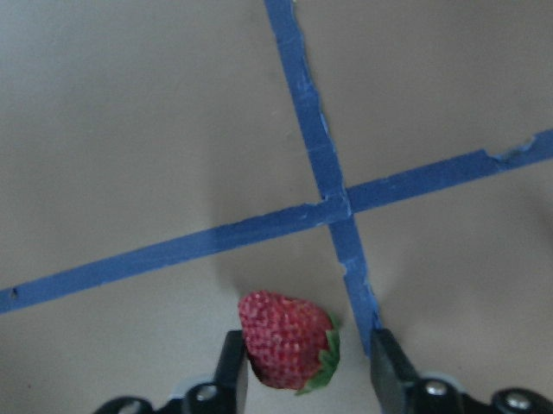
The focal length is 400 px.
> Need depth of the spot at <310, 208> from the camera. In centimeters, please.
about 14.8 cm
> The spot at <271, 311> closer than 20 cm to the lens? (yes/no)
yes
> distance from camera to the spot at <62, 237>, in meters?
about 0.161 m
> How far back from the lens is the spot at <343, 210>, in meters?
about 0.147 m
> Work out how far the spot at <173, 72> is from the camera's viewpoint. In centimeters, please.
about 14.5 cm
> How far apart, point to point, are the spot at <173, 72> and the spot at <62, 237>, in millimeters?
about 80 mm
